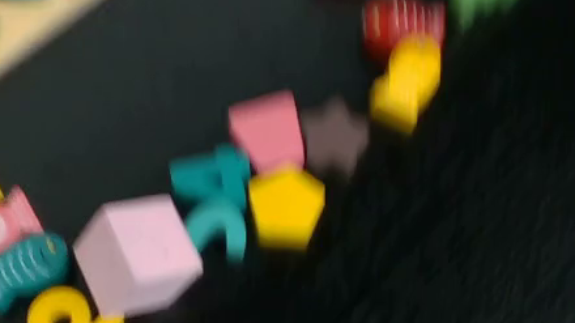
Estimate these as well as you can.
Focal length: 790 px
Before the grasp: does the small flat yellow pentagon at 288,207 fit within a 6 cm grip aperture?
Answer: yes
